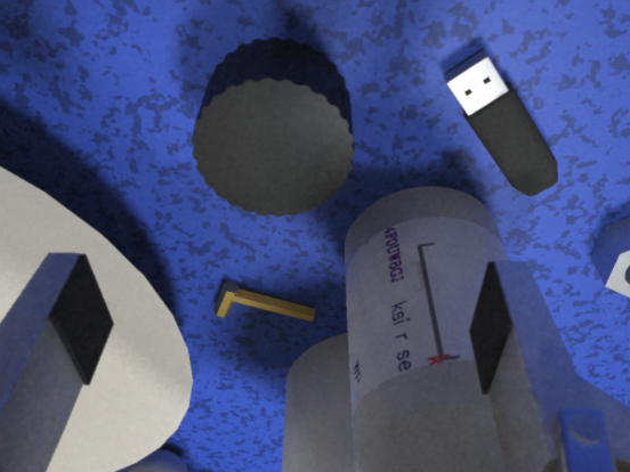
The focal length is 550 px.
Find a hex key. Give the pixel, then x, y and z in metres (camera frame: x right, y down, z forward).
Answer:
[260, 302], at (-0.020, 0.024, 0.201)

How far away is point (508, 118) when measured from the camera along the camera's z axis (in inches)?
5.76

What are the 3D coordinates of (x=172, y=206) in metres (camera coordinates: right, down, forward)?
(-0.045, -0.009, 0.178)

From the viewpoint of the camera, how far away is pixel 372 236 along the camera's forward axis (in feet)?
0.544

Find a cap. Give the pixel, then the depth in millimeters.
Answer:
(275, 128), 132 millimeters

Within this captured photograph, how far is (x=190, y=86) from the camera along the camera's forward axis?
0.493 feet

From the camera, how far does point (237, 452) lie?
0.285m

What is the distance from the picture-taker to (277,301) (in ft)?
0.665

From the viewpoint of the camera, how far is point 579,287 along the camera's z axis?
0.202 meters

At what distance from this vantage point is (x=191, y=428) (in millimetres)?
269

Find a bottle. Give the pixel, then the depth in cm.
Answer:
(422, 357), 12.6 cm

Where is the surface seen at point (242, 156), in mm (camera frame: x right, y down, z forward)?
(-18, -20, 137)

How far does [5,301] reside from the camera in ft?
0.664

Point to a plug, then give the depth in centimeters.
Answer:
[503, 124], 14.8 centimeters

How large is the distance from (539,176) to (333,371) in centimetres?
10.3

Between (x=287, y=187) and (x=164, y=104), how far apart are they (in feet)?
0.140

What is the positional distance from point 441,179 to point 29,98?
0.393 ft

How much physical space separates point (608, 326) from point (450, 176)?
10.5cm

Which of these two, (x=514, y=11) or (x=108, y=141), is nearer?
(x=514, y=11)
